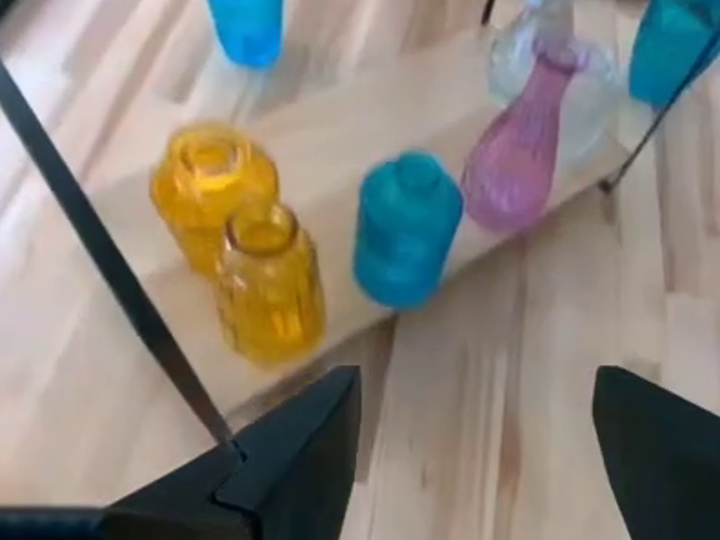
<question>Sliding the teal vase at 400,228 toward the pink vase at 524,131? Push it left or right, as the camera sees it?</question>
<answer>Right</answer>
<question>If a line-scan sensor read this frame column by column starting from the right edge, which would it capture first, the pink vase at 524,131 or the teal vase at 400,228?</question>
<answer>The pink vase</answer>
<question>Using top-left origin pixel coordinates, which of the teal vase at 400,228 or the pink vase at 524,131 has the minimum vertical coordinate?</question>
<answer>The pink vase</answer>
